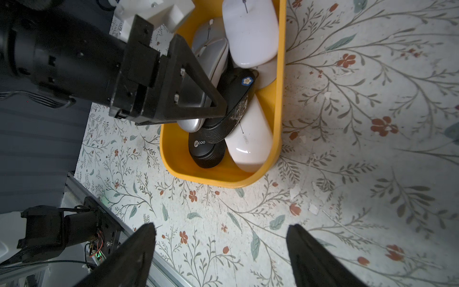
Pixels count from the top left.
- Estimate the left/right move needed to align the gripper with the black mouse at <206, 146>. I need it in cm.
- Left 2.5 centimeters.
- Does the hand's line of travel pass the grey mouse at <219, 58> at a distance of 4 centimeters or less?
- No.
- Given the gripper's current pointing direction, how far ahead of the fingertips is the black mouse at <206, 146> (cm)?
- 13.4 centimeters.
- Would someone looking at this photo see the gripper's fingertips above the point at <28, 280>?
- Yes.
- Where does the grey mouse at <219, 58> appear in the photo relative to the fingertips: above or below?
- Above.
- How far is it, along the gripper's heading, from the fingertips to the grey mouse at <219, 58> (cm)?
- 14.0 centimeters.
